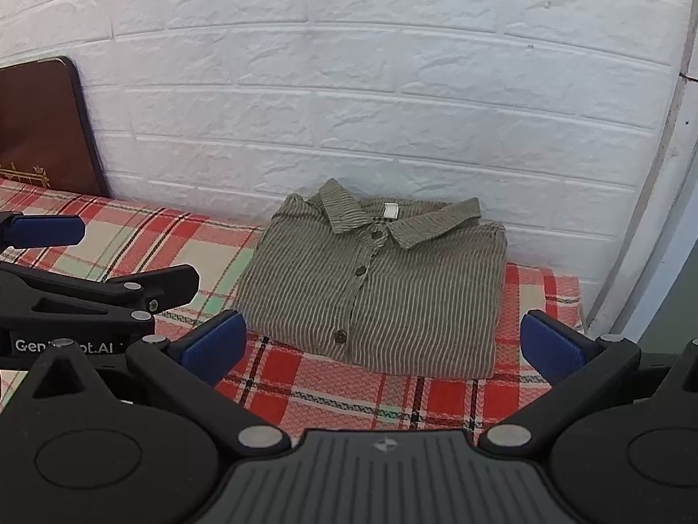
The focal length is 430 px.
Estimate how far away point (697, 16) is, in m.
0.316
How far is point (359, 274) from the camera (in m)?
0.385
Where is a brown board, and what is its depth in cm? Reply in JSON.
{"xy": [29, 129], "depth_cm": 53.2}
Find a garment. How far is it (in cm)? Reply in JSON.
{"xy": [388, 285], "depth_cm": 37.5}
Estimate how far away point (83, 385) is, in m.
0.059
